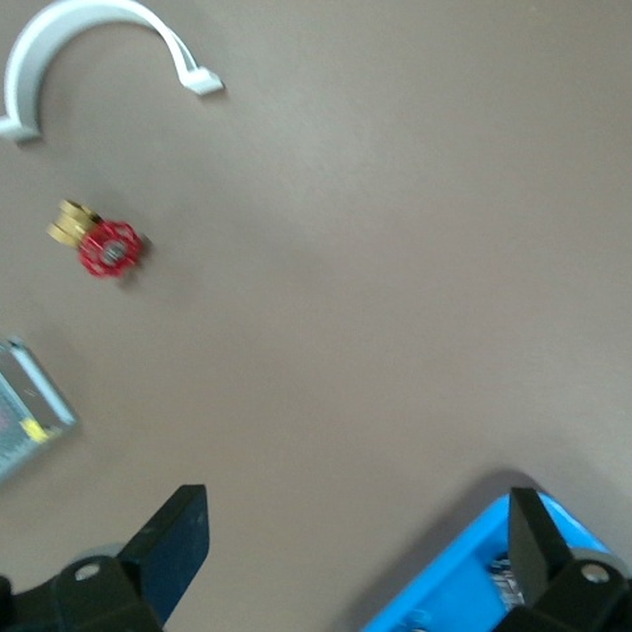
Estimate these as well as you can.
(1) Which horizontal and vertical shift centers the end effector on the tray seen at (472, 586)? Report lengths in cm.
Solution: Right by 8.3 cm; down by 19.9 cm.
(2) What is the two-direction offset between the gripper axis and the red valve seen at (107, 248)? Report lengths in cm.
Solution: Left by 22.3 cm; up by 10.0 cm.
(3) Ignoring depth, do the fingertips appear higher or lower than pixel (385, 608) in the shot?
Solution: Higher.
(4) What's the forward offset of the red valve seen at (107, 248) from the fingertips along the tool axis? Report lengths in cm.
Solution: 26.3 cm.
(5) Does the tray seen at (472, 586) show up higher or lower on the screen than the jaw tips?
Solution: Lower.
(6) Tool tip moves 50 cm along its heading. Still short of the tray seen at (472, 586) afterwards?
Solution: Nope.
